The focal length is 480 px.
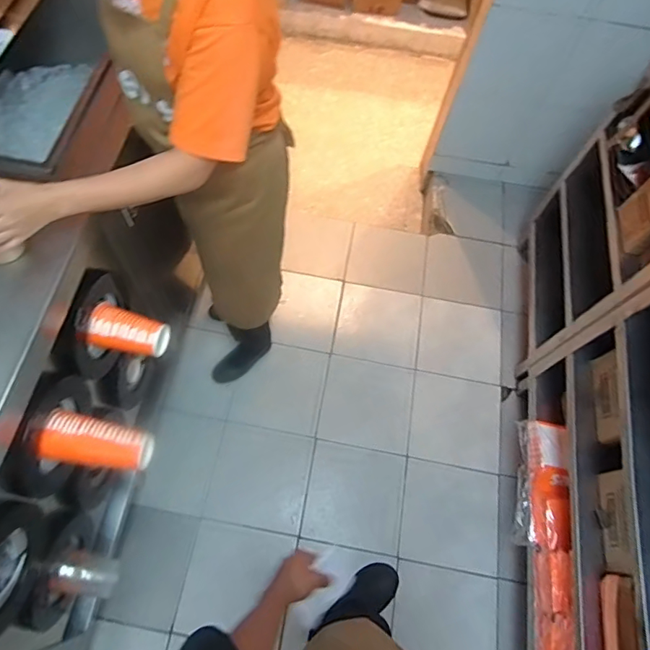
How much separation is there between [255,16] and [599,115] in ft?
4.985

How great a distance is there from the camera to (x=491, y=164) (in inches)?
78.84

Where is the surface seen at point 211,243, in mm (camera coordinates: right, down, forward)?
(-260, -185, 1083)

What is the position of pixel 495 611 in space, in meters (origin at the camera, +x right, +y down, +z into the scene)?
(0.475, 0.798, 1.350)

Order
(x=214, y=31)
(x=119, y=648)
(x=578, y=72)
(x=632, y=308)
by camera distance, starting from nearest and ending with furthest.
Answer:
(x=214, y=31) → (x=632, y=308) → (x=119, y=648) → (x=578, y=72)

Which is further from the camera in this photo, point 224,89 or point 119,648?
point 119,648

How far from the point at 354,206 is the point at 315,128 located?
0.594m

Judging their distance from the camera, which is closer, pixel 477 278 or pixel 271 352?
pixel 271 352

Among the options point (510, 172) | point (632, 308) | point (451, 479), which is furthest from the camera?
point (510, 172)

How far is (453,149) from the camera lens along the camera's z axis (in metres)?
2.019

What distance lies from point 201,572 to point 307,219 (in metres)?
1.336

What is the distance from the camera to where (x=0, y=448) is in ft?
2.117

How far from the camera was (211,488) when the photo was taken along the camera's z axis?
142.9cm

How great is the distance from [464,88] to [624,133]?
2.461 ft

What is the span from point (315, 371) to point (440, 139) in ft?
3.809

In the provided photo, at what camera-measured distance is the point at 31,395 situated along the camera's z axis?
0.706 m

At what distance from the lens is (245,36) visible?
0.636 m

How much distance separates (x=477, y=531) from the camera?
1442mm

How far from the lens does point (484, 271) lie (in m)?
1.797

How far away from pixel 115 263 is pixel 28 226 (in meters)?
0.287

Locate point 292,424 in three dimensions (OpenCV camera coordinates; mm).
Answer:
(-104, 318, 1530)

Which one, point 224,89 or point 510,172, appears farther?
point 510,172

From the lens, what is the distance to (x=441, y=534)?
1444 mm
